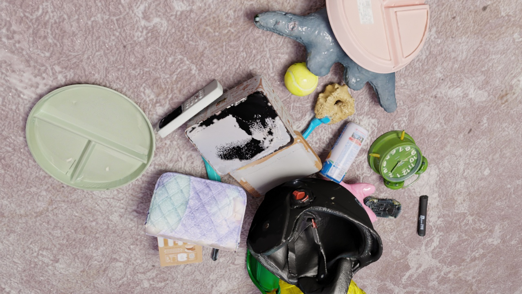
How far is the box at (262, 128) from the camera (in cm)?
75.1
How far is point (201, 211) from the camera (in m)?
0.740
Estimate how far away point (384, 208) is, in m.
0.934
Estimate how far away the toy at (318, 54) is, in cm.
69.6
